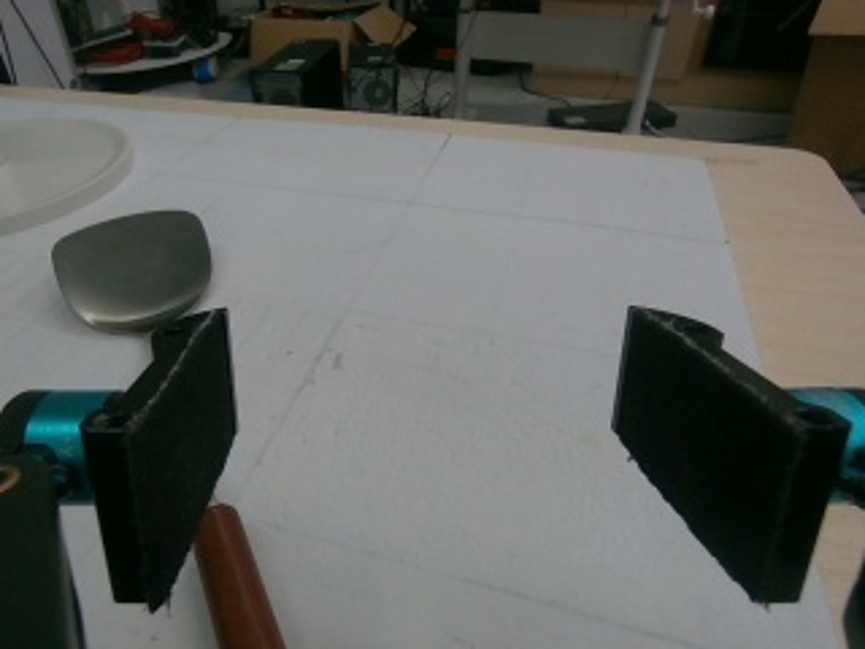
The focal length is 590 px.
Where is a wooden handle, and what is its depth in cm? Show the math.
Pixel: (244, 617)
Opposite edges: (206, 591), (257, 573)
Size in pixels = √((257 − 206)² + (591 − 573)²) = 54 px
Physical size ≈ 1.6 cm
Distance from the camera = focal length × physical size / size in pixels = 590 × 1.6 / 54 = 17.5 cm
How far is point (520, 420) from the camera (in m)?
0.244
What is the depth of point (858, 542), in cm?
20.2
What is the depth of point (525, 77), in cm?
266.4
